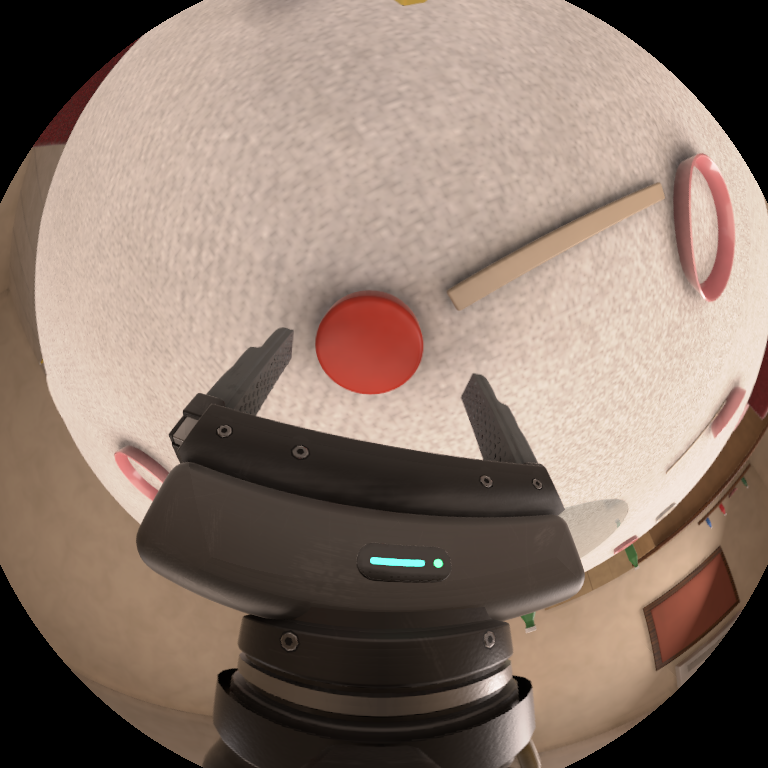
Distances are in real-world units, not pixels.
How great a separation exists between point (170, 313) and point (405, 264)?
19.7 centimetres

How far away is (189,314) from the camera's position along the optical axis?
0.528 ft

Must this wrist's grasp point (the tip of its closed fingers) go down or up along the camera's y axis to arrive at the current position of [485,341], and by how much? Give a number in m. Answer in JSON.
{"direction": "up", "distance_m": 0.019}

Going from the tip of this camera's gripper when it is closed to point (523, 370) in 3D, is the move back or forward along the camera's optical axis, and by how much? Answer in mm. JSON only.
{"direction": "forward", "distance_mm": 34}

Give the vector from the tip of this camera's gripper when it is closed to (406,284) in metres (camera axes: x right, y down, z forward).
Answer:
(0.015, -0.052, 0.002)

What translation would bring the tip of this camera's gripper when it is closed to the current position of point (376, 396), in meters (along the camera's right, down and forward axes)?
(-0.005, 0.021, 0.050)

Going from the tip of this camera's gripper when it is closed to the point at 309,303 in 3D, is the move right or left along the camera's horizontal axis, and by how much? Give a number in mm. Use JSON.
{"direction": "left", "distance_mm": 49}

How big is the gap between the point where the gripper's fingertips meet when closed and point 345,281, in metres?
0.06

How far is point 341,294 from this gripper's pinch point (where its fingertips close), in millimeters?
54

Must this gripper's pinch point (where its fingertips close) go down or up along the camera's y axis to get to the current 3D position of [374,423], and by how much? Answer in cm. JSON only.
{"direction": "down", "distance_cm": 4.5}

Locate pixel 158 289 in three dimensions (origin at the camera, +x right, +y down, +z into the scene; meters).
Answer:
(-0.191, -0.080, 0.146)

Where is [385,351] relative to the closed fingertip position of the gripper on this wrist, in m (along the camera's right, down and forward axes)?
(0.001, -0.009, 0.006)

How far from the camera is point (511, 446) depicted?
4.00 inches

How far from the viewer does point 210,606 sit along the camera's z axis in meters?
2.20

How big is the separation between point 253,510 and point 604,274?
9.76 inches

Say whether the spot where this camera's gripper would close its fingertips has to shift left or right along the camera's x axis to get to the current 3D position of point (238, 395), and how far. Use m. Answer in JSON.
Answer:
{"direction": "left", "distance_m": 0.054}

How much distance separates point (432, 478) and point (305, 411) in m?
0.17

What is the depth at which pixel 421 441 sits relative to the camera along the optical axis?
23.0 cm

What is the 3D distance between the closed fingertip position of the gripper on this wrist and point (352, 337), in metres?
0.03

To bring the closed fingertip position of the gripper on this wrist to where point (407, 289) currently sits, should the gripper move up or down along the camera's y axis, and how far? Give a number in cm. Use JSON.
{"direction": "up", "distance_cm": 4.9}
